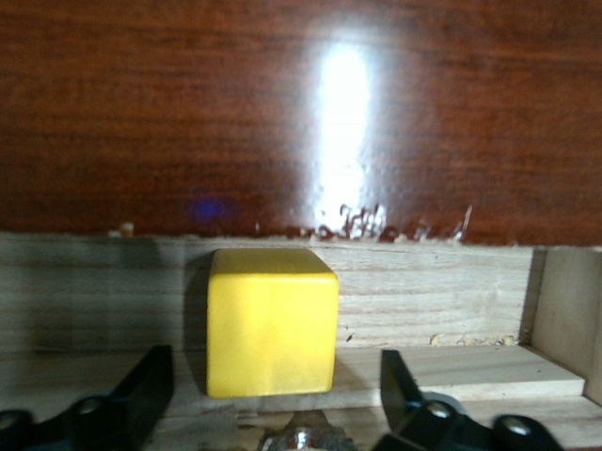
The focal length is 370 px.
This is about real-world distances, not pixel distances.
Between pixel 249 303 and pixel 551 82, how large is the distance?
120 mm

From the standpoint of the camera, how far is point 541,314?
0.213m

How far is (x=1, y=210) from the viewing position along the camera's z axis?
0.082m

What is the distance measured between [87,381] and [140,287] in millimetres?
44

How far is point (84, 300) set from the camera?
6.64 inches

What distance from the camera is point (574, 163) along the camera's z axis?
0.108 metres

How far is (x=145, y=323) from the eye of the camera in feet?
0.574

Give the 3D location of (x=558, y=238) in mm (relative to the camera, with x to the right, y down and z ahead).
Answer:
(78, 3, 110)

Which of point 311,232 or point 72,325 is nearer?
point 311,232

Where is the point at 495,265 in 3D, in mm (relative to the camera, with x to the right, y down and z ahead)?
(110, 22, 207)

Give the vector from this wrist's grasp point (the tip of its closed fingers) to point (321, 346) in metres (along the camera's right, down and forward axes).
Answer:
(0.018, -0.012, -0.018)

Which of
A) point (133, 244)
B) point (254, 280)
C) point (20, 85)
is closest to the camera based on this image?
point (20, 85)

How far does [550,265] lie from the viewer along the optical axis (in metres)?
0.210

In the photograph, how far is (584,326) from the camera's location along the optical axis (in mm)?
189

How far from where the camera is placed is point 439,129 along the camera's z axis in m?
0.099

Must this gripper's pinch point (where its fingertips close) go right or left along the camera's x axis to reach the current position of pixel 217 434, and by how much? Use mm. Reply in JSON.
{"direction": "left", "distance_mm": 23}

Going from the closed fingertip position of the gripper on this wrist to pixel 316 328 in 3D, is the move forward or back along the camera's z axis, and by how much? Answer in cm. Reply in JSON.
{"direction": "back", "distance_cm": 1.9}

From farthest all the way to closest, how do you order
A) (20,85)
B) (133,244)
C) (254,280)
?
(133,244) → (254,280) → (20,85)

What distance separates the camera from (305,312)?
0.468ft

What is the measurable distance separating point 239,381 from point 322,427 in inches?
1.57

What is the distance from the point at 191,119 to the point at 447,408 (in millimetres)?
105

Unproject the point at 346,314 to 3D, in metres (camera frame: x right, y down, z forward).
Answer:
(0.023, 0.046, 0.192)

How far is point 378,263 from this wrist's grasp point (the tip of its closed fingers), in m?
0.071

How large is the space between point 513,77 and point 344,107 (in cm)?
5.0

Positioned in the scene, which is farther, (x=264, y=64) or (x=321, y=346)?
(x=321, y=346)

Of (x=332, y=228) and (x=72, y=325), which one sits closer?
(x=332, y=228)

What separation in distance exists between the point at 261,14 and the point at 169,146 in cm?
3.9
